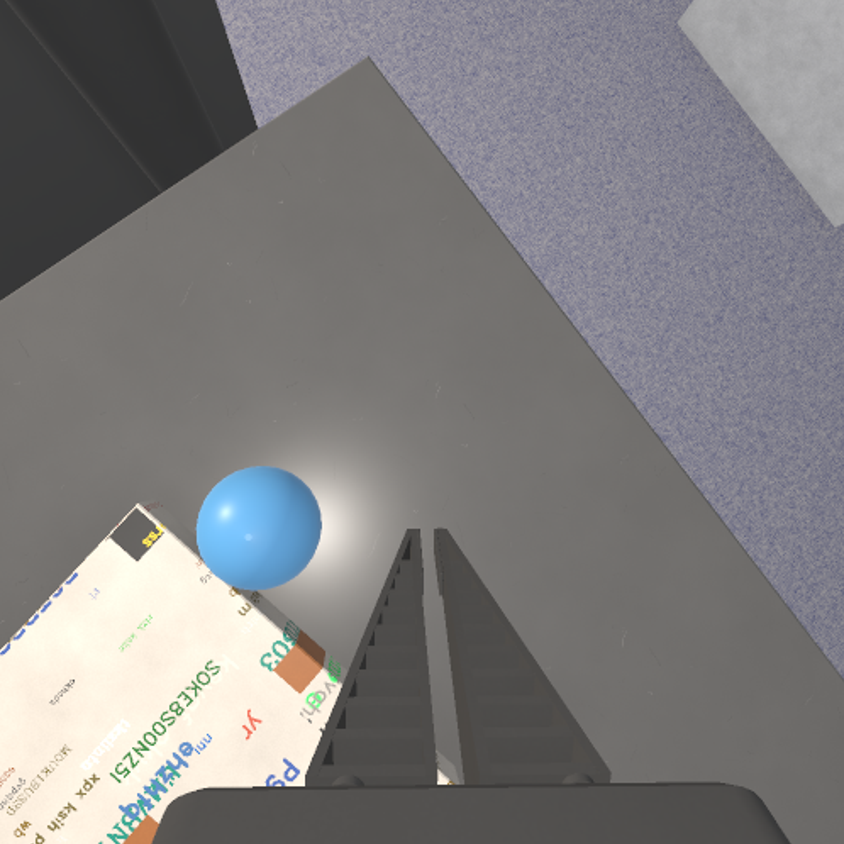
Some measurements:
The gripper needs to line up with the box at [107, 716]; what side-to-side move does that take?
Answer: left 14.3 cm
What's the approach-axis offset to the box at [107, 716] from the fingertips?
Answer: roughly 4.8 cm
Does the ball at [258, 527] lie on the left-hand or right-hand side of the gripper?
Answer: left
